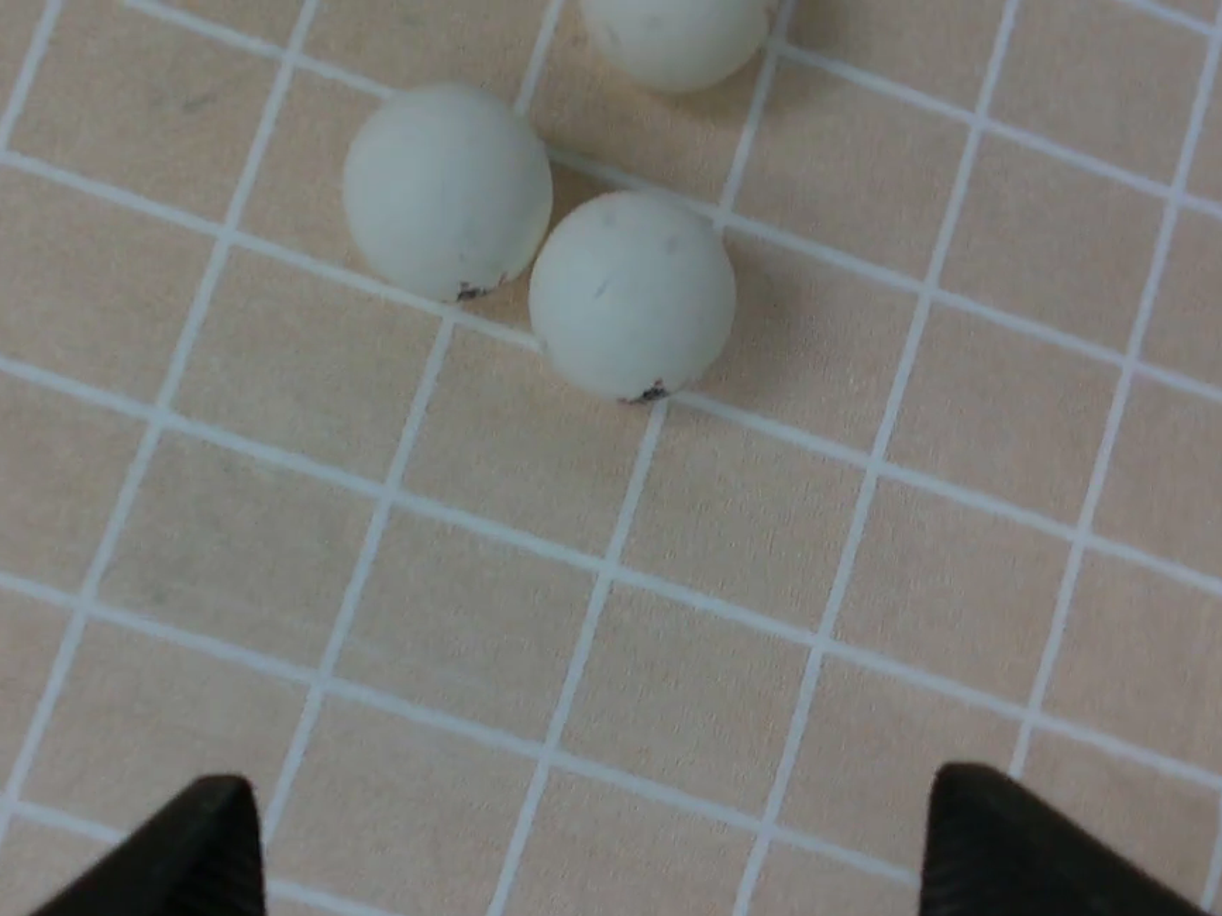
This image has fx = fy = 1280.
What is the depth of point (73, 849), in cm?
24.5
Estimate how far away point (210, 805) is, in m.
0.10
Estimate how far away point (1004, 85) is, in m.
0.28
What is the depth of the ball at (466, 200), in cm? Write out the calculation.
Physical span ≈ 3.9 cm
Endpoints: (351, 143), (542, 239)
Span in pixels = √((542 - 351)² + (239 - 143)²) = 214 px
Distance = focal length × physical span / span in pixels = 1280 × 3.9 / 214 = 23.3 cm
